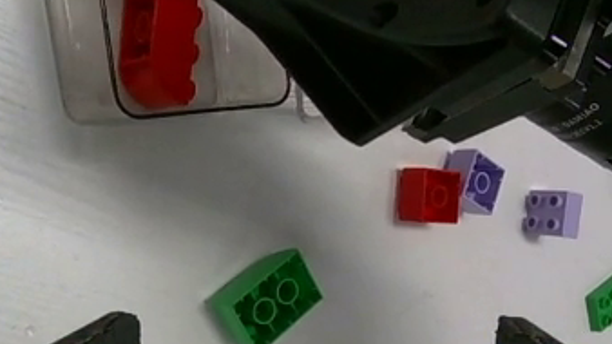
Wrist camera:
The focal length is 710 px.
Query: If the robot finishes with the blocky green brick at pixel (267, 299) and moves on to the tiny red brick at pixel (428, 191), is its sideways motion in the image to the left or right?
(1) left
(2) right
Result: (2)
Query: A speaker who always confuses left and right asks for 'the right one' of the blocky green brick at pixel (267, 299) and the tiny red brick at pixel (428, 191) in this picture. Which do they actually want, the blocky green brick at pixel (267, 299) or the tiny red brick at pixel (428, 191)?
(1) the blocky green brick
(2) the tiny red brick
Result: (1)
